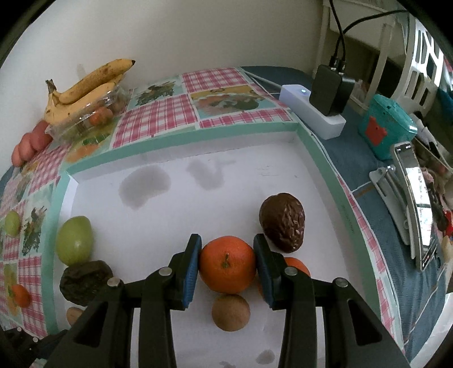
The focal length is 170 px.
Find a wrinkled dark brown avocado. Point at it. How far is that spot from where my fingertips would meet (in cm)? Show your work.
Where the fingertips would meet: at (226, 242), depth ≈ 12.9 cm
Wrinkled dark brown avocado: at (282, 222), depth ≈ 11.7 cm
Ahead = object depth - fingertip depth = 11.7 - 12.9 = -1.2 cm
Right of the fingertips ≈ 3.9 cm
Down from the fingertips ≈ -1.7 cm
Straight-line distance = sqrt(ahead^2 + right^2 + down^2) = sqrt((-1.2)^2 + 3.9^2 + (-1.7)^2) = 4.4 cm
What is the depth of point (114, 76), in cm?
21.9
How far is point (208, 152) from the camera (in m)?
0.186
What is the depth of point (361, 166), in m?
0.183
